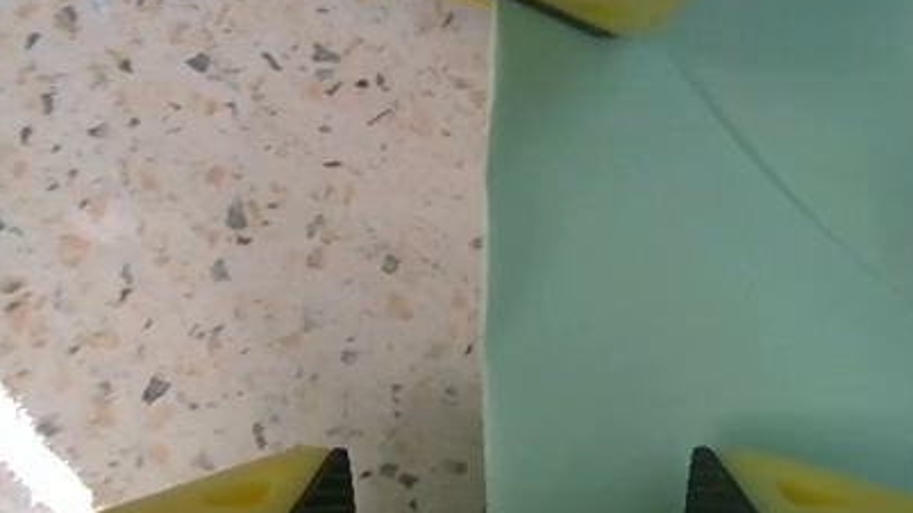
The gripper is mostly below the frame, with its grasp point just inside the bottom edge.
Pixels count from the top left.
Q: The paper seen at (773, 212), relative to the gripper: left side or right side?
A: right
Q: How far must you still advance to be level with the paper seen at (773, 212)?
A: 3.7 cm
